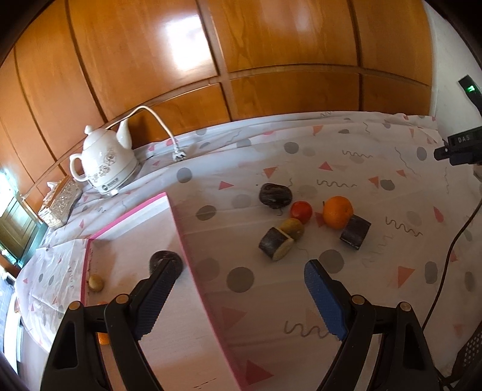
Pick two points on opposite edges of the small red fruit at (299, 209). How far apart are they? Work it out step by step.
True size ≈ 2.9 cm
Opposite edges: (291, 205), (311, 216)
Size in the image = √((311 - 291)² + (216 - 205)²) = 23 px
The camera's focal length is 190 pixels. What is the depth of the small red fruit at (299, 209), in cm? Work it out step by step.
Distance from the camera = focal length · true size / size in the image = 190 · 2.9 / 23 = 24.0 cm
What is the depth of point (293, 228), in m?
0.203
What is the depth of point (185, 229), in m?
0.257
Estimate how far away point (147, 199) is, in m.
0.336
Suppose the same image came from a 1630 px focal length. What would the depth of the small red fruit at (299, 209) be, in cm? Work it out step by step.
Distance from the camera = focal length · true size / size in the image = 1630 · 2.9 / 23 = 205.5 cm
